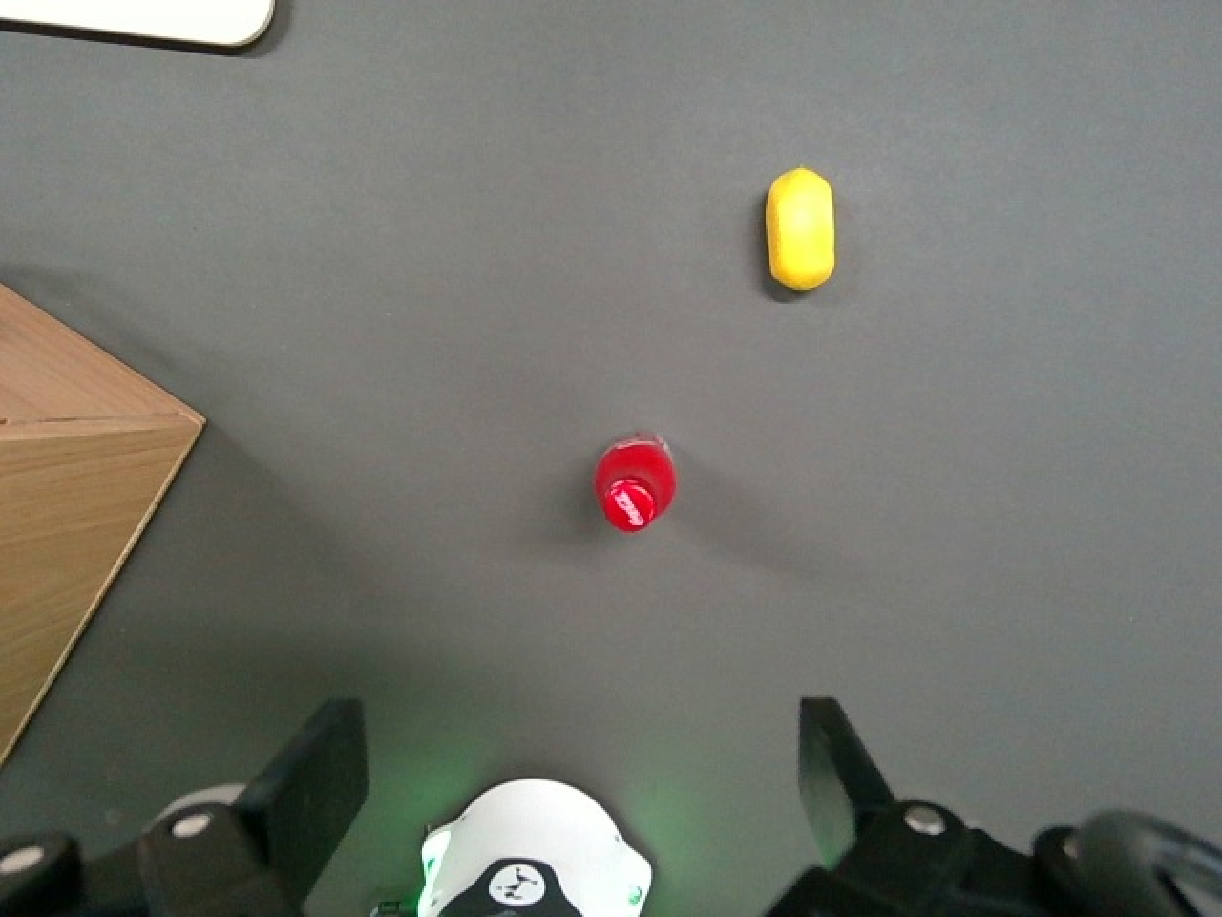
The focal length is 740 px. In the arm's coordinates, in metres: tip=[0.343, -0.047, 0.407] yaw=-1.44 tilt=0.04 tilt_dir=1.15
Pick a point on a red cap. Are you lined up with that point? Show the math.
Red cap: pixel (631, 488)
Going straight down, the gripper lands at: (619, 512)
Offset right in the image ~ 0.006 m
Offset up in the image ~ 0.012 m
Image right, in the arm's axes = (cos(yaw), sin(yaw)) = (cos(-1.44), sin(-1.44)) = (0.130, -0.991)
Image up, in the arm's axes = (-sin(yaw), cos(yaw)) = (0.991, 0.130)
Move = offset right * image right + offset up * image up = 0.006 * (0.130, -0.991) + 0.012 * (0.991, 0.130) = (0.013, -0.004) m
New position = tip + move = (0.343, -0.047) + (0.013, -0.004) = (0.356, -0.051) m
Distance to move = sqrt(0.013**2 + (-0.004)**2) = 0.014 m
Lined up (within 0.02 m)? 0.014 < 0.02, so yes
